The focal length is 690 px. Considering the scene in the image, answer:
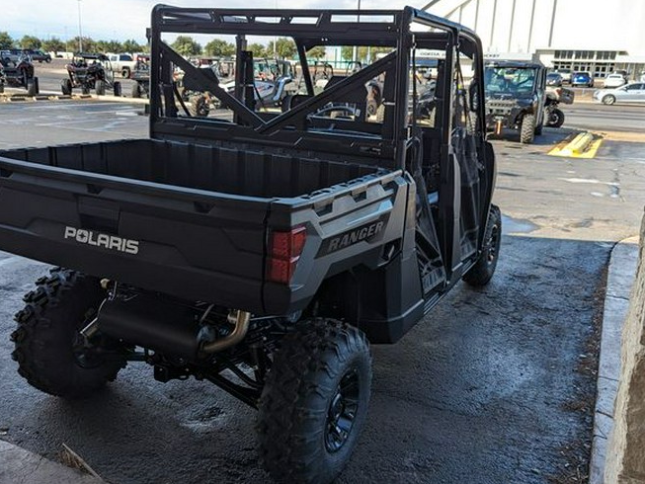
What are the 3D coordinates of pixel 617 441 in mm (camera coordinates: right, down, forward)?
(847, 571, 1991)

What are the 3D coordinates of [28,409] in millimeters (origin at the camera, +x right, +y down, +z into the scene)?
(-1603, 912, 3747)

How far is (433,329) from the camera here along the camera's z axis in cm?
522

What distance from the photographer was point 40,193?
9.89 ft

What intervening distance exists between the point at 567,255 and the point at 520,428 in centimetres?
395

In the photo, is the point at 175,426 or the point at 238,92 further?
the point at 238,92

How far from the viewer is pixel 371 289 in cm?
354

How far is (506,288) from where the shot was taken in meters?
6.21

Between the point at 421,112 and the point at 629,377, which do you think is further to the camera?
the point at 421,112

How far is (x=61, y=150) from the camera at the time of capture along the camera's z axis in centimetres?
384

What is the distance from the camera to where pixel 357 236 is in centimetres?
305

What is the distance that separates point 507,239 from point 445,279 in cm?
373

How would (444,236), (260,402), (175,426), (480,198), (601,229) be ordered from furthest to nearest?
(601,229)
(480,198)
(444,236)
(175,426)
(260,402)

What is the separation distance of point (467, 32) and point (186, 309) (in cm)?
278

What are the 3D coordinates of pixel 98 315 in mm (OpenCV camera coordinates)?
(-1084, 356, 3328)

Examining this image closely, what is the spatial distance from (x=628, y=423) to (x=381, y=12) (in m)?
2.49

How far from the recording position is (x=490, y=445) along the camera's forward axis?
143 inches

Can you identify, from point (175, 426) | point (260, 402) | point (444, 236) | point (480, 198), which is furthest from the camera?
point (480, 198)

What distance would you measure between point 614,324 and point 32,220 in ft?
13.4

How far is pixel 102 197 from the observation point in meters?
2.84

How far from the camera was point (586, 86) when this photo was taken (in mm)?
54298

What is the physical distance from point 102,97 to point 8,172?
25.0 meters

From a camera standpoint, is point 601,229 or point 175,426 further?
point 601,229
